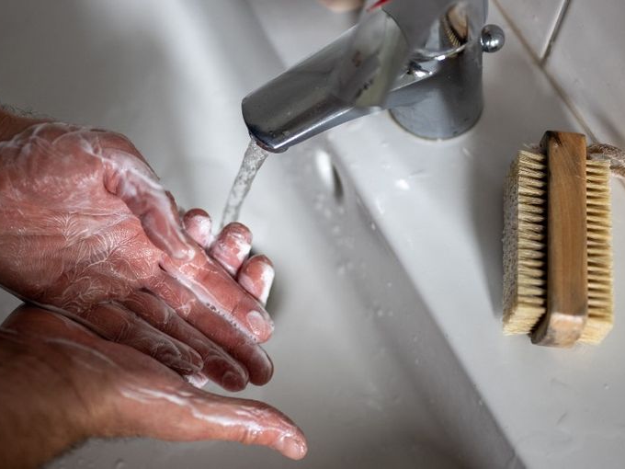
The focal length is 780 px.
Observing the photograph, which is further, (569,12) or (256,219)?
(256,219)

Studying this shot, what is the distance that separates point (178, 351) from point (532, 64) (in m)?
0.35

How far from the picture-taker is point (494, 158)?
573 mm

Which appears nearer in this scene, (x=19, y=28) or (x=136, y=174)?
(x=136, y=174)

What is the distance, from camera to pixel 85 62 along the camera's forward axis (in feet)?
2.34

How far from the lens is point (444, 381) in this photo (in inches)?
21.3

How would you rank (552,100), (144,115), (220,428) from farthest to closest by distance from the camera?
(144,115), (552,100), (220,428)

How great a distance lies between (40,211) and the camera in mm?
564

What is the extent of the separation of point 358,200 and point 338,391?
15 centimetres

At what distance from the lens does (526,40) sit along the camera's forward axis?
608mm

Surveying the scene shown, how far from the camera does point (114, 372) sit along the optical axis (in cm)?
49

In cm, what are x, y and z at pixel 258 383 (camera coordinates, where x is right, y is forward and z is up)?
(-4, 59, -11)

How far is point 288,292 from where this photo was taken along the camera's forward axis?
65 centimetres

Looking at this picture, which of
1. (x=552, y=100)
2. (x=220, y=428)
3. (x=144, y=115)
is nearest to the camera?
(x=220, y=428)

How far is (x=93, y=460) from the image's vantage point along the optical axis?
573 millimetres

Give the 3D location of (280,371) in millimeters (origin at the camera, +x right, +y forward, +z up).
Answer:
(-26, 626, -111)

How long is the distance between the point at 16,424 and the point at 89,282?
165 millimetres

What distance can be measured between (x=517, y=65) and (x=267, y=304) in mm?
277

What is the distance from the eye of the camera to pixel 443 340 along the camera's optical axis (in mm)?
522

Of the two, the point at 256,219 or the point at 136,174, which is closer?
the point at 136,174

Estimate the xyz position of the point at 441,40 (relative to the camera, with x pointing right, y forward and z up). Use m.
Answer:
(0.08, 0.48, 0.12)

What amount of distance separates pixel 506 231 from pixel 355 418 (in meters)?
0.18

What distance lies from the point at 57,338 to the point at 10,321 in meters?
0.04
